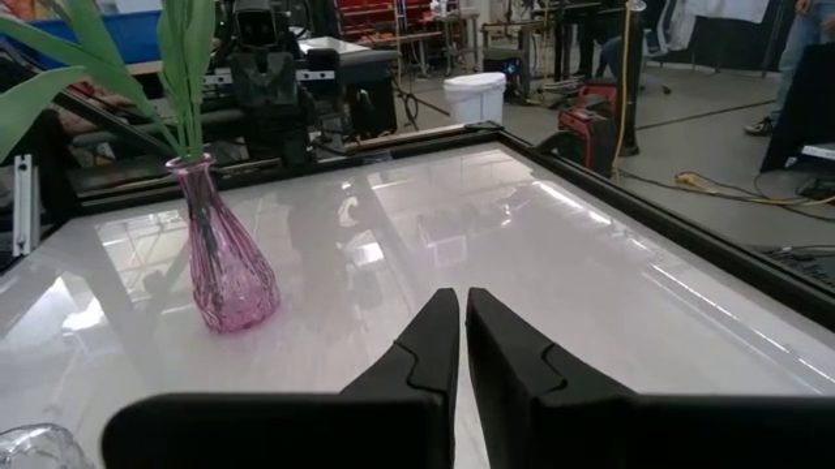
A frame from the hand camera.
the pink vase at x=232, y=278 offset from gripper (L/R): Left: 0.174m
required lateral move for the leaf at x=28, y=98: Left
the pink vase depth: 0.362m
the leaf at x=28, y=98 offset above or below gripper aim (wrist camera): Up: 0.046m
the leaf at x=28, y=98 z-depth: 0.233m
